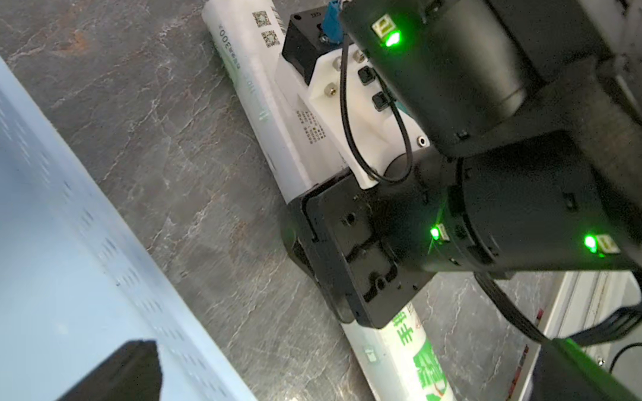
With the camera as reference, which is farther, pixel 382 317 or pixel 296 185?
pixel 296 185

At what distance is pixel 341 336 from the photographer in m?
0.294

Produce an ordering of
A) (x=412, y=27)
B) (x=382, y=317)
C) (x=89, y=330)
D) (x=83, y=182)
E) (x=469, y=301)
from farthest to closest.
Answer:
(x=469, y=301) → (x=89, y=330) → (x=382, y=317) → (x=83, y=182) → (x=412, y=27)

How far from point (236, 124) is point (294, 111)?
0.054 meters

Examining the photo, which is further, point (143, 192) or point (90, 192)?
point (143, 192)

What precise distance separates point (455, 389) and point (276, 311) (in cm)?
16.3

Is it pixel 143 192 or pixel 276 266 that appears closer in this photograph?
pixel 143 192

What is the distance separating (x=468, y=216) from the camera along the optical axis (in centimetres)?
14.6

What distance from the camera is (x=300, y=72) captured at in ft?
0.692

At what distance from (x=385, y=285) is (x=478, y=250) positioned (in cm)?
6.2

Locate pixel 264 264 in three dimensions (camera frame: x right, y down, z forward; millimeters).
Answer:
(-37, 38, 276)

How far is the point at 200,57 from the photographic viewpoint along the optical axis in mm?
274

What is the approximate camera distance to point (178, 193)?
0.255 metres

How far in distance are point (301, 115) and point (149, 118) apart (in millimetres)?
97

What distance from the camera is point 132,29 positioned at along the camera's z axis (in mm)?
255

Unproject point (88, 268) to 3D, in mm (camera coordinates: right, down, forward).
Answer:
(-124, 32, 227)

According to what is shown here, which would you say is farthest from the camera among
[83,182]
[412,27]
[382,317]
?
[382,317]

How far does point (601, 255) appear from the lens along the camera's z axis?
0.116 meters

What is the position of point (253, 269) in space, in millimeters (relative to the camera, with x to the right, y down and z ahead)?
(-43, 40, 271)

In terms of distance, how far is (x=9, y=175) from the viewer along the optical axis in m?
0.216

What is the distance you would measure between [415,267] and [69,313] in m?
0.178

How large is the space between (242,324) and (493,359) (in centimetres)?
22.6

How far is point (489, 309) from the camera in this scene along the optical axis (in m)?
0.367
